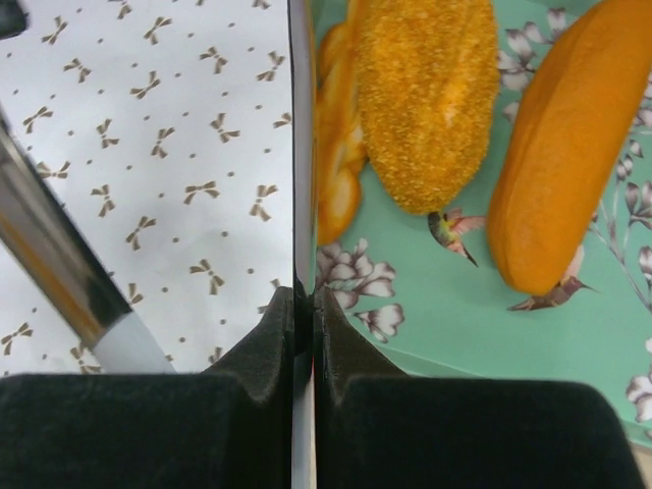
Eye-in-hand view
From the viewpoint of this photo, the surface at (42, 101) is 241mm away.
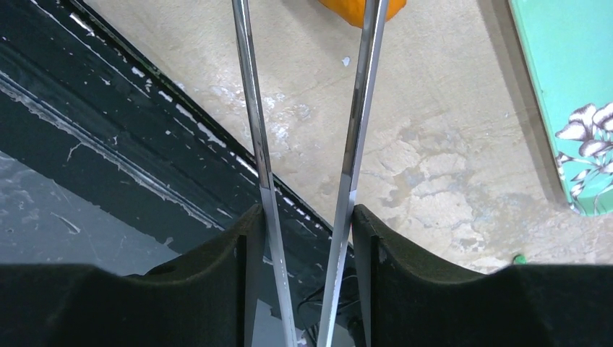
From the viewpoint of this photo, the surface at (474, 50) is 217mm away.
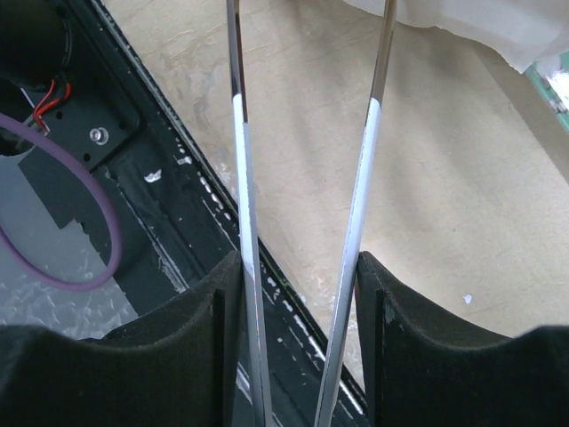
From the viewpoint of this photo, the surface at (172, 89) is 291mm away.
